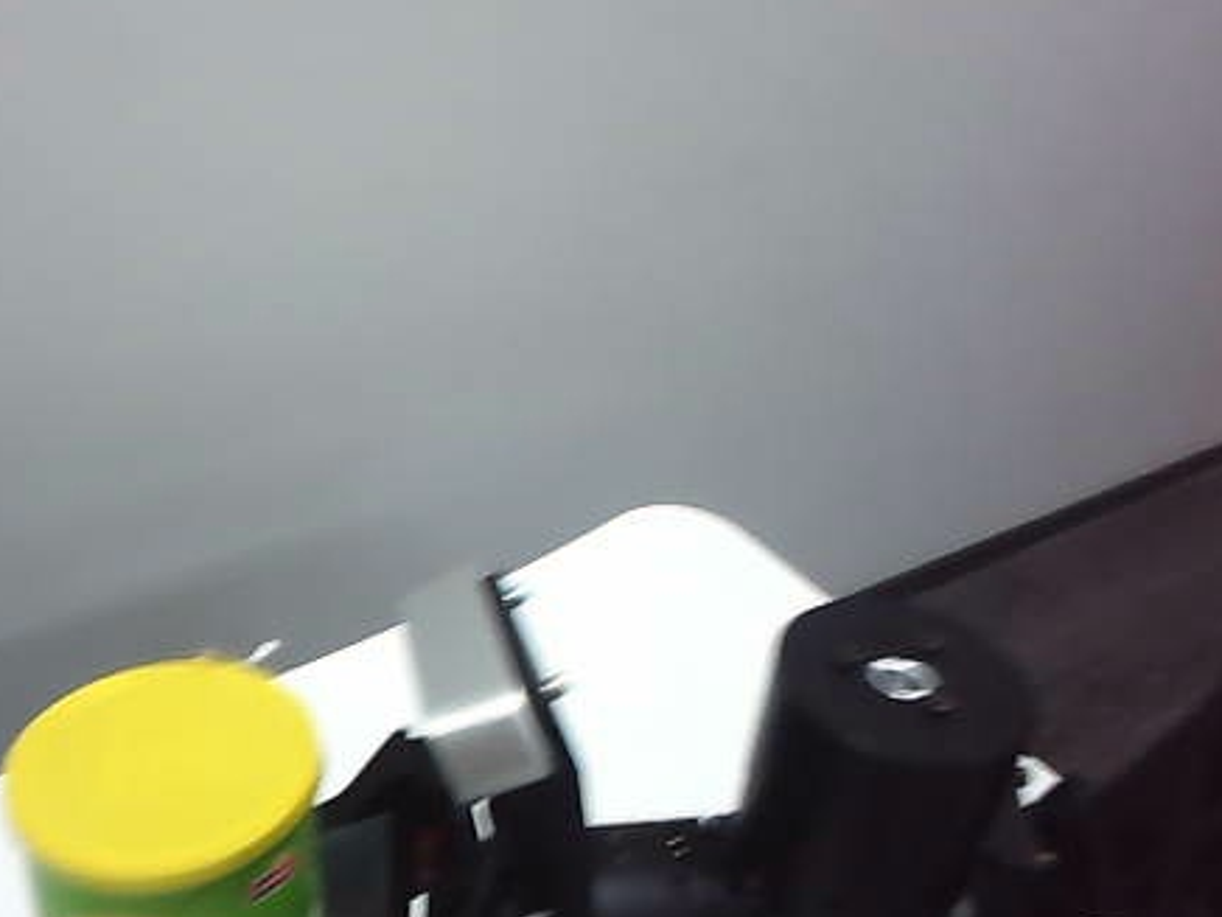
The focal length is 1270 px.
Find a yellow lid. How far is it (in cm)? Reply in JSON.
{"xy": [163, 772], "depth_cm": 28.8}
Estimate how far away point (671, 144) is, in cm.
103.2
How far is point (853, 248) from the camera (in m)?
1.242
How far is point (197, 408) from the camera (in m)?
0.917
